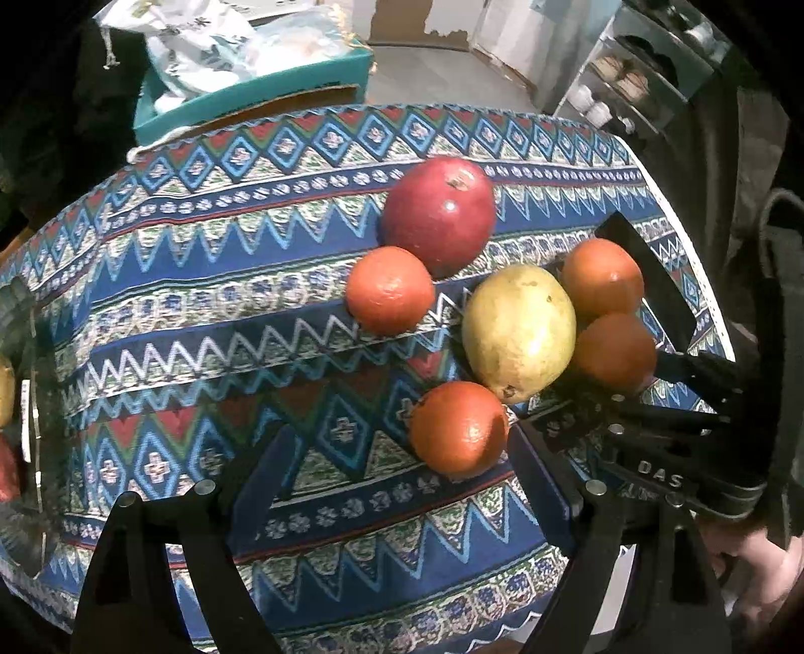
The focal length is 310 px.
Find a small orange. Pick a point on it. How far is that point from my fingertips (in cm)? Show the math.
Where the fingertips would meet: pixel (399, 419), depth ≈ 13.1 cm
Small orange: pixel (459, 427), depth ≈ 12.7 cm
Ahead = object depth − fingertip depth = 12.7 − 13.1 = -0.4 cm
Right of the fingertips ≈ 2.6 cm
Down from the fingertips ≈ 0.3 cm
Total distance = √(ahead² + right² + down²) = √((-0.4)² + 2.6² + 0.3²) = 2.6 cm
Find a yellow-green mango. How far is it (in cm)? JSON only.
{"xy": [521, 331], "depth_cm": 13.4}
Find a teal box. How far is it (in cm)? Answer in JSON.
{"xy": [252, 96], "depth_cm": 27.7}
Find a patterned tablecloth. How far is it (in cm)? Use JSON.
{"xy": [201, 312], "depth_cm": 14.8}
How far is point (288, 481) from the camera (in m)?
0.138
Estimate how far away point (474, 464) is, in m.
0.126
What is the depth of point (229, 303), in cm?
15.7
